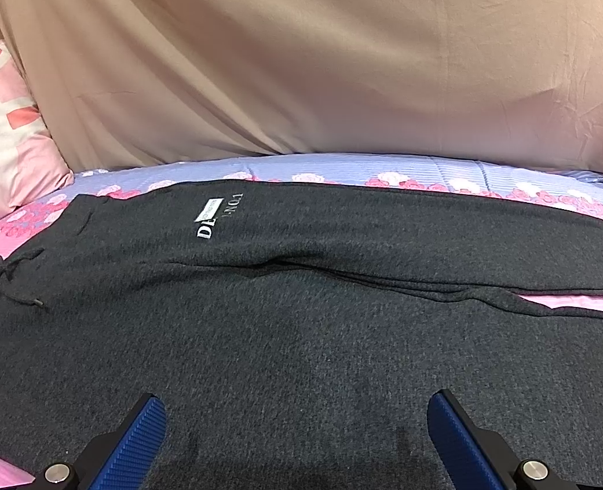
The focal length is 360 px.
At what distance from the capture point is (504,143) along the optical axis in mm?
452

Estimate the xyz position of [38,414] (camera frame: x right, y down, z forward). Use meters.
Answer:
(-0.147, 0.087, 0.142)

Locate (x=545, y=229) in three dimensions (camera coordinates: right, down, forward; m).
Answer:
(0.258, -0.026, 0.318)

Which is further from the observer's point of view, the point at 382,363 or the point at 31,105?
the point at 31,105

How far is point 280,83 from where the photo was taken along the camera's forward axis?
43.7 centimetres

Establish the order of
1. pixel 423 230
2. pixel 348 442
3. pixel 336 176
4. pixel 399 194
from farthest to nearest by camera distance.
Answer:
pixel 336 176 → pixel 399 194 → pixel 423 230 → pixel 348 442

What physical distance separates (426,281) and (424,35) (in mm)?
300

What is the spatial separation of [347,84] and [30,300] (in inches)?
16.23

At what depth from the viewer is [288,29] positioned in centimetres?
37.3

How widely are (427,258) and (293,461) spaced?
18.5 cm

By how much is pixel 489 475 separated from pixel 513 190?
449mm

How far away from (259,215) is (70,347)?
203 millimetres

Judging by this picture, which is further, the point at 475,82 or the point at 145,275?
the point at 475,82

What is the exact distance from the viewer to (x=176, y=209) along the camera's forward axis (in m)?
0.36

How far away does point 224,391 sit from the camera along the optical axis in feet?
0.58

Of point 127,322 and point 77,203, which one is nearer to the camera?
point 127,322

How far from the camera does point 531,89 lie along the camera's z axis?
36.9cm

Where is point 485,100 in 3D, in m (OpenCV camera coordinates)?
(0.235, -0.197, 0.397)

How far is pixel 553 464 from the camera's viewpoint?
12.0 cm

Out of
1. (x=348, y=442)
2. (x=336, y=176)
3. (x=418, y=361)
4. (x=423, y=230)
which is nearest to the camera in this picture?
(x=348, y=442)

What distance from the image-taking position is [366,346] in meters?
0.20

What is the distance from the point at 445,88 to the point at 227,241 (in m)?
0.33

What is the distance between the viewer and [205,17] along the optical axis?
373 millimetres
